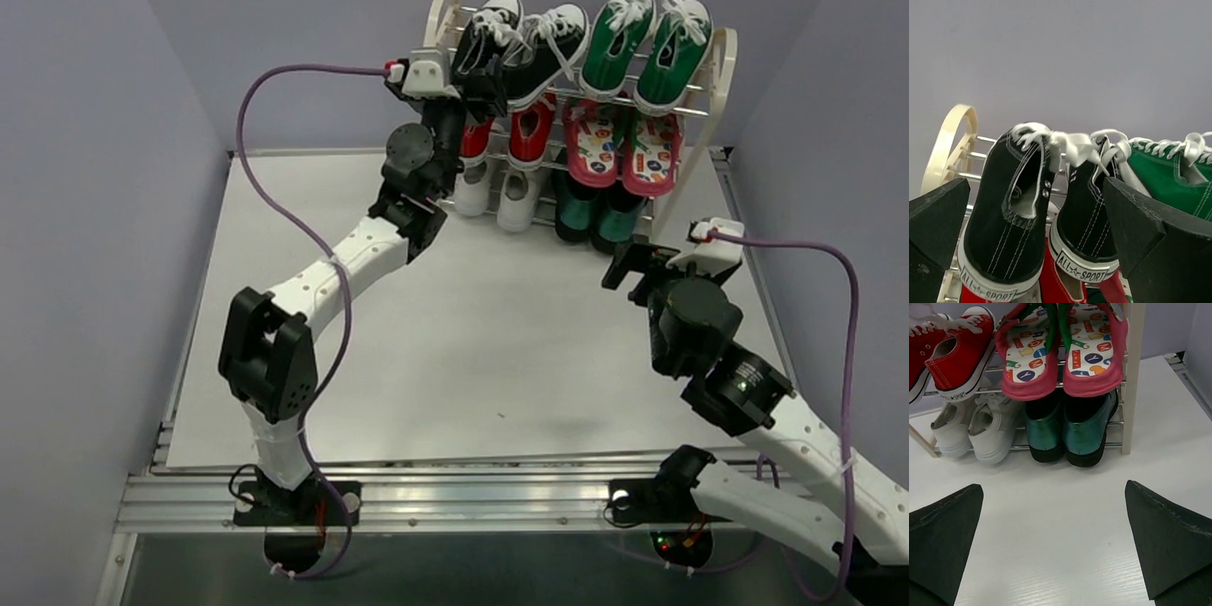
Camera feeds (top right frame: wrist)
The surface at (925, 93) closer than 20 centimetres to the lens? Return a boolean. False
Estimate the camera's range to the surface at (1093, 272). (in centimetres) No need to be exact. About 18 centimetres
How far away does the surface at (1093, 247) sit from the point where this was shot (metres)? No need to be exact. About 0.18 metres
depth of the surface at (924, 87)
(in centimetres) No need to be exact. About 35 centimetres
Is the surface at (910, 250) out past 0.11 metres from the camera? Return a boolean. False
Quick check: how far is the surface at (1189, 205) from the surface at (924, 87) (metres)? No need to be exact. About 0.38 metres
